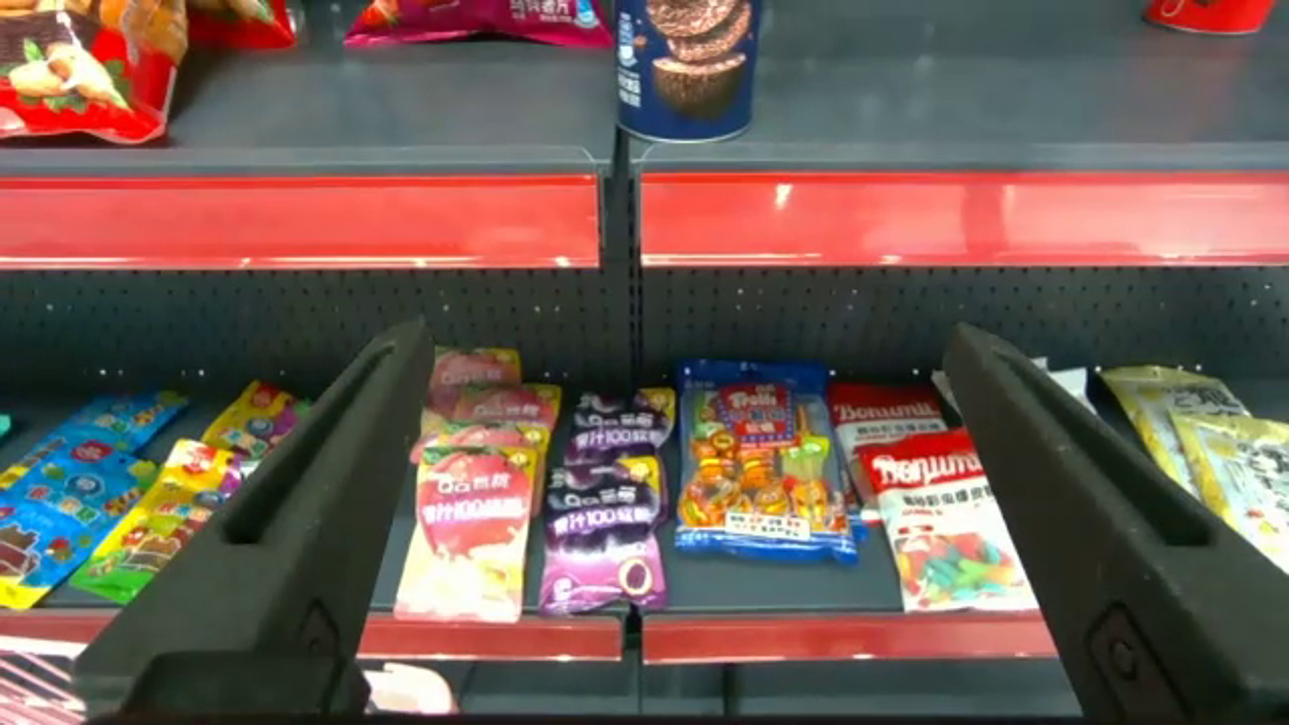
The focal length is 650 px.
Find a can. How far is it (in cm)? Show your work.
Position in the image: (687, 39)
Endpoints: (617, 70), (754, 70)
Apparent size = 754 - 617 = 137 px
Actual size ≈ 6.2 cm
Distance = focal length * actual size / apparent size = 650 * 6.2 / 137 = 29.4 cm
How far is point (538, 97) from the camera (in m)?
0.339
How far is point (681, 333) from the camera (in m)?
0.727
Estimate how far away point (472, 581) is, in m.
0.573
